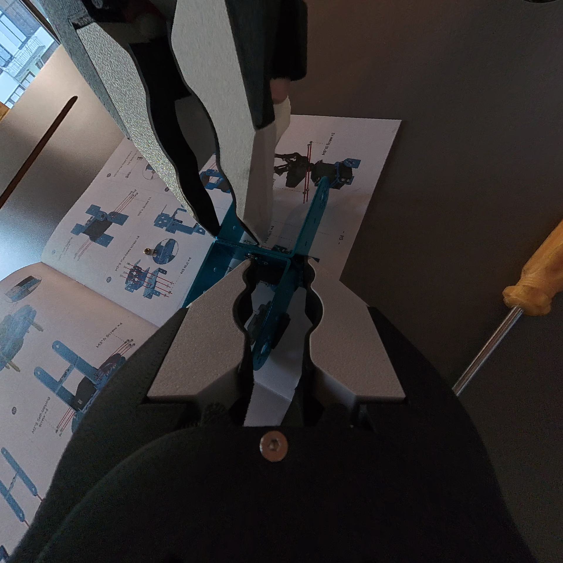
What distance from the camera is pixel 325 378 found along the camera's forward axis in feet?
0.224

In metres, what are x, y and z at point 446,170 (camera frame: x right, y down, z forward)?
(0.108, -0.072, 0.154)

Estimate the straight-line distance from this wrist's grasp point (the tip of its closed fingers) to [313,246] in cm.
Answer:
2.6

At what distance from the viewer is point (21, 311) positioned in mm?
200

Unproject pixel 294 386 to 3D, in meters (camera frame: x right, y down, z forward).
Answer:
(0.007, 0.061, 0.136)

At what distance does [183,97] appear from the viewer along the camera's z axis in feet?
0.392

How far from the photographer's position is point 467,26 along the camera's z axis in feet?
0.616

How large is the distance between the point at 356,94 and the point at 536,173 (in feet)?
0.459

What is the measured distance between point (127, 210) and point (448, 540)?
0.281m

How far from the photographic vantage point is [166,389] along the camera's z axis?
65 millimetres

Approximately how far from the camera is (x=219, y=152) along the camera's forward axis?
0.340 ft

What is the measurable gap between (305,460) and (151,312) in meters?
0.169

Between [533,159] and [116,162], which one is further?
[116,162]

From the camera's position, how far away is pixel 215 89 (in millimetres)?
87

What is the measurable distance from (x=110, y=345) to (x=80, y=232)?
138 mm

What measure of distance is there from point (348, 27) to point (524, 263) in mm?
264

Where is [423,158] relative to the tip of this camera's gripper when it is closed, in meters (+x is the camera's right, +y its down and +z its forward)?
(0.098, -0.070, 0.009)

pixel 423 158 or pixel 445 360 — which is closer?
pixel 445 360

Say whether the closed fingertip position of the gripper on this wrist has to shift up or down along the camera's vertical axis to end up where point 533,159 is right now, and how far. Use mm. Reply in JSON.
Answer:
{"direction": "up", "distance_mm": 58}

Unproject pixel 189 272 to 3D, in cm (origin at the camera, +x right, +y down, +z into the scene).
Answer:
(-7.1, -0.7, 18.4)

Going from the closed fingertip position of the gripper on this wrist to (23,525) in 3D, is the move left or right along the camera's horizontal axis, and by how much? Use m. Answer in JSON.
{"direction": "left", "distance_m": 0.164}

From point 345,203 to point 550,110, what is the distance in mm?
135

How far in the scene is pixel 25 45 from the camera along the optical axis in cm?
233.0

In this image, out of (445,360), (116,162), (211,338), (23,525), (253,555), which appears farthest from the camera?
(116,162)

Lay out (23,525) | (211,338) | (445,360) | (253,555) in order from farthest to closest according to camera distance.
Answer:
(23,525), (445,360), (211,338), (253,555)

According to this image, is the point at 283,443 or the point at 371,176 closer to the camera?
the point at 283,443

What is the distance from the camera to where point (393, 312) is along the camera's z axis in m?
0.136
